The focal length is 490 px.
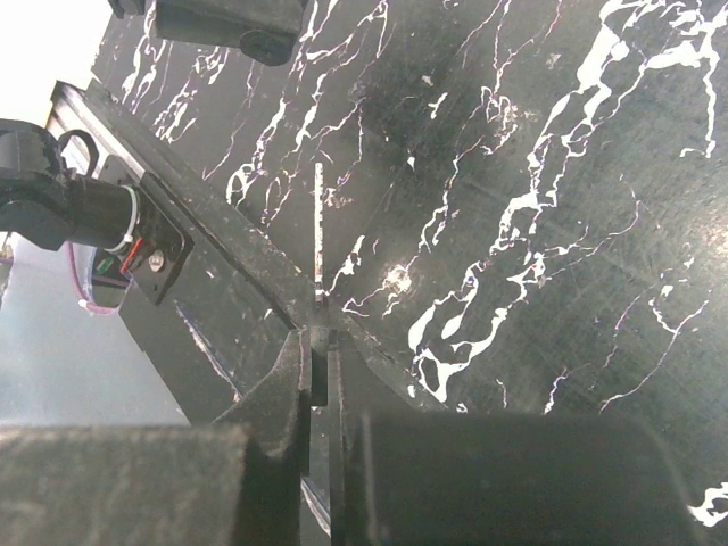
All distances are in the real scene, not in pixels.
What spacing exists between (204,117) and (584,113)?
0.313 meters

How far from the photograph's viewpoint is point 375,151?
0.307 metres

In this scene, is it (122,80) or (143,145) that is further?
(122,80)

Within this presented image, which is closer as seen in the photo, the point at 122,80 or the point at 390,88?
the point at 390,88

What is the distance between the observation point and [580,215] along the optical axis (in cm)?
23.1

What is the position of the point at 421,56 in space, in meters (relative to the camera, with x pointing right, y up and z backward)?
(0.034, 0.129, -0.297)

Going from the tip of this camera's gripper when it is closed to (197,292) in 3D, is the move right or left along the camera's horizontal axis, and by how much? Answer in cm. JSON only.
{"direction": "left", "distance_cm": 11.9}

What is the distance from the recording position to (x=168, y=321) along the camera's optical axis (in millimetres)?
409

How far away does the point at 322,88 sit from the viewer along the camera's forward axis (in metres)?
0.343

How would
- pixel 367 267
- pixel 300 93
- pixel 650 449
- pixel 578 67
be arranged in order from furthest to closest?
pixel 300 93 → pixel 367 267 → pixel 578 67 → pixel 650 449

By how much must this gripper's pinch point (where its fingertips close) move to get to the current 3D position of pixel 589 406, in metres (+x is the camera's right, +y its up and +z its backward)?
(0.115, -0.038, -0.069)

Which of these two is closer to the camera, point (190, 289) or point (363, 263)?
point (363, 263)

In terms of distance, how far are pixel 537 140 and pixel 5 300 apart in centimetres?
72.2

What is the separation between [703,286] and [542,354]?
0.224ft

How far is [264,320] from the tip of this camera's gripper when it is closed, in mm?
205

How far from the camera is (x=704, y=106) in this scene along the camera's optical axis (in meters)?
0.210

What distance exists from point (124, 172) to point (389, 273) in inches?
13.48

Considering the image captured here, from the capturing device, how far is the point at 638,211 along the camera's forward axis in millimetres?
218

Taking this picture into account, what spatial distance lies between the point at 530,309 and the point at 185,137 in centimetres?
34.3

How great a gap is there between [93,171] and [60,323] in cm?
17.7

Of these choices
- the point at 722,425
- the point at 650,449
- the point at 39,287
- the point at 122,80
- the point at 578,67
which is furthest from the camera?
the point at 39,287

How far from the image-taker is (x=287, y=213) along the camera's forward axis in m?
0.344

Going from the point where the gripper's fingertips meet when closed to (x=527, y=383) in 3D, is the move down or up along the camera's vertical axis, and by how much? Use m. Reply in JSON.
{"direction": "down", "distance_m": 0.032}

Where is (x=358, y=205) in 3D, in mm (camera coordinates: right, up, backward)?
(-4, 42, -308)

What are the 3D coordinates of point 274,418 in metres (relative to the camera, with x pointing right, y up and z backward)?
(-0.015, -0.024, -0.080)

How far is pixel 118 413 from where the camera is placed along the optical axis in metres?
0.436

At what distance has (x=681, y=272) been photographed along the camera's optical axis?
0.206 m
